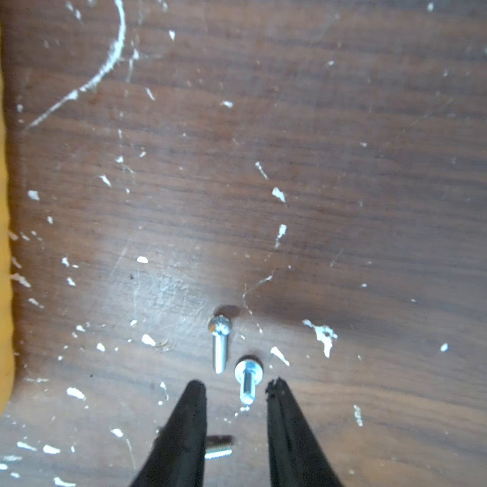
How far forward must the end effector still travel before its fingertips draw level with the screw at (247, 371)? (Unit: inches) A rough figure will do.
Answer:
Close to 1 in.
